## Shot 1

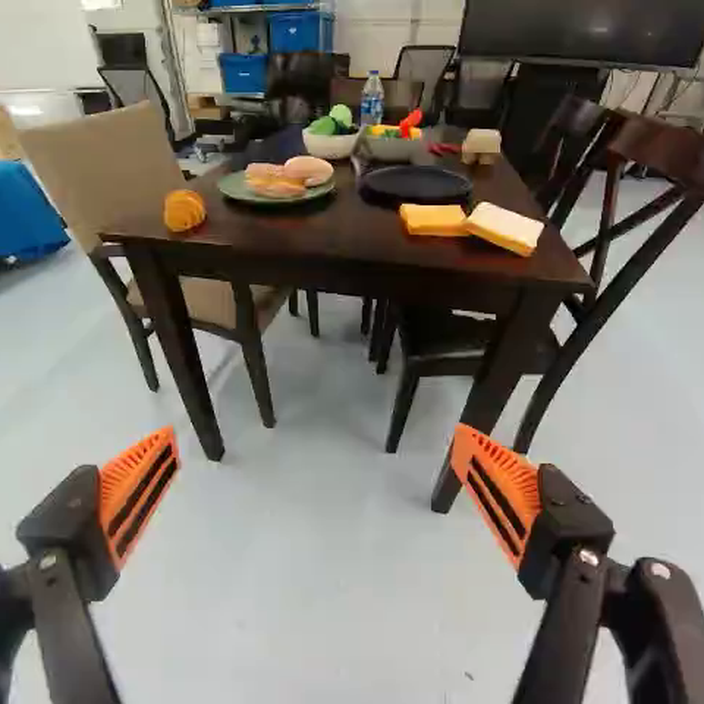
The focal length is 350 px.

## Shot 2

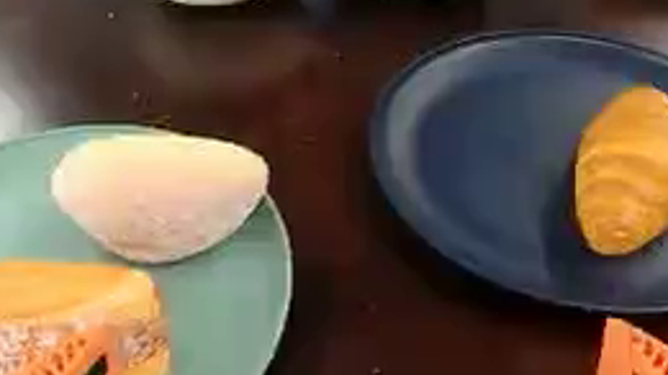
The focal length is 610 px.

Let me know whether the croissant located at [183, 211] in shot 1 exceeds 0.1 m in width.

No.

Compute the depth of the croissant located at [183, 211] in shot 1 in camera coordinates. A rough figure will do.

Close to 0.57 m.

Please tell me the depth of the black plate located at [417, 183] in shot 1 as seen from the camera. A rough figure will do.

Somewhere near 0.79 m.

